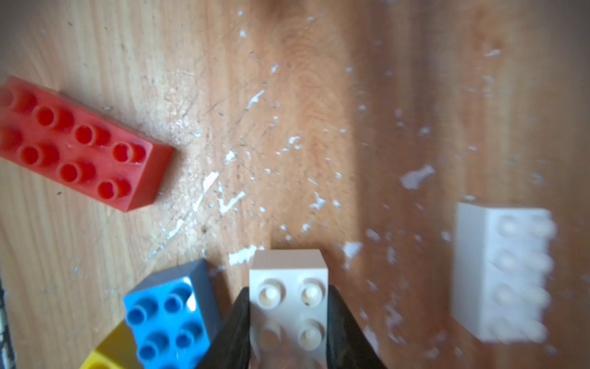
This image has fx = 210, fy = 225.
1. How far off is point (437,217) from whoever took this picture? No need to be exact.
about 13 centimetres
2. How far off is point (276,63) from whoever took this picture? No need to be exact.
about 12 centimetres
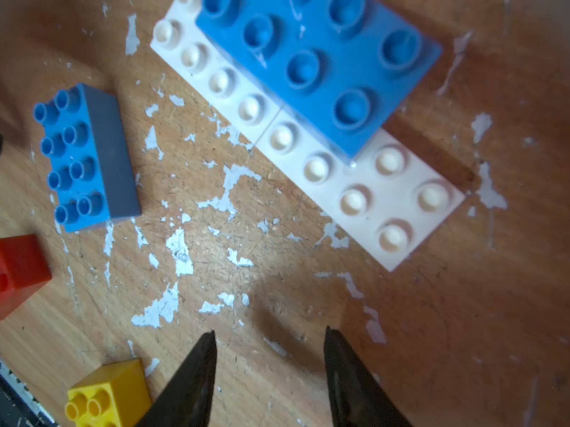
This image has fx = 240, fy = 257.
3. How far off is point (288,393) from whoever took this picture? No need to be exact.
about 12 centimetres
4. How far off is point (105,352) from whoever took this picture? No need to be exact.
about 14 centimetres
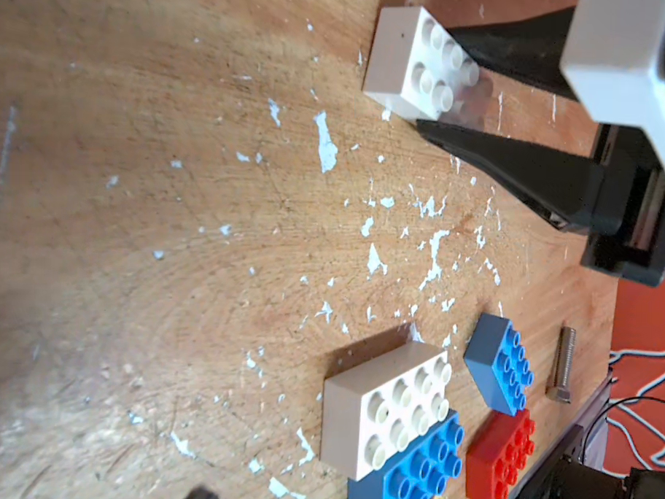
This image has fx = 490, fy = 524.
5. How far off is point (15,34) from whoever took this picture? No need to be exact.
about 11 centimetres
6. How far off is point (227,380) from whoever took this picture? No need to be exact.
about 16 centimetres
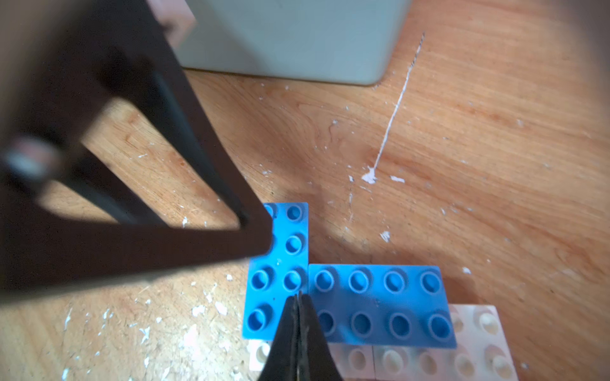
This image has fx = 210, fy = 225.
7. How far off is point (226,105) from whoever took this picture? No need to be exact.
about 22 centimetres
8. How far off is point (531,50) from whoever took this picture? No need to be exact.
about 21 centimetres
